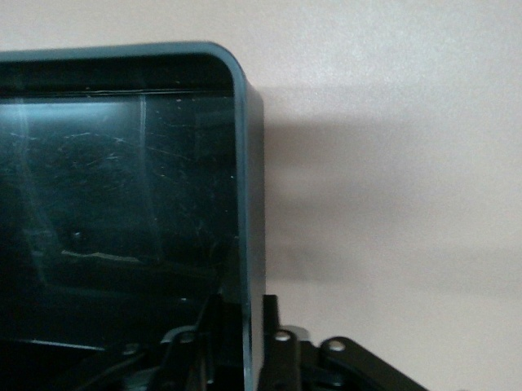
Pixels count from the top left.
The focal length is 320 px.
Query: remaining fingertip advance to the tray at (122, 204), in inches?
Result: About 3.0 in
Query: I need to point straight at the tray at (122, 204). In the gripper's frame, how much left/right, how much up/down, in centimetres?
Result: 9.2 cm left; 4.6 cm up
